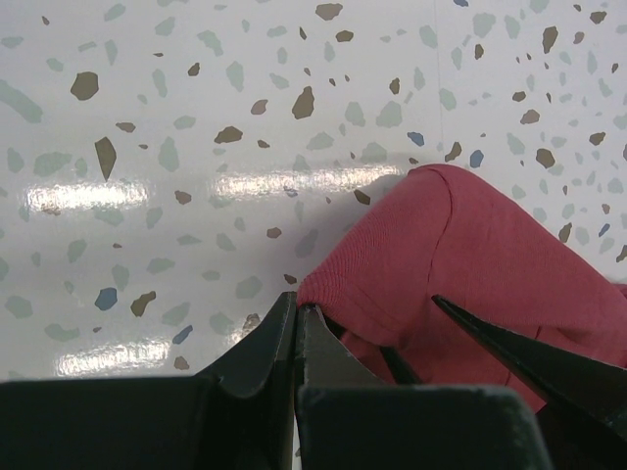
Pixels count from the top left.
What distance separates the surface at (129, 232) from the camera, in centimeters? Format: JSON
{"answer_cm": 24.7}
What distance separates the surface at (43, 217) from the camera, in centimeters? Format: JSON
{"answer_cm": 23.3}
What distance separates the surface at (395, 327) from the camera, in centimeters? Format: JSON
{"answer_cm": 21.4}
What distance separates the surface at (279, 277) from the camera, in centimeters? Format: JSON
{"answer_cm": 27.4}
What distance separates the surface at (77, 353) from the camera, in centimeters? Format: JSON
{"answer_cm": 24.2}
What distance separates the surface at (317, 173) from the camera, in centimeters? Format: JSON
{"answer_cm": 27.8}
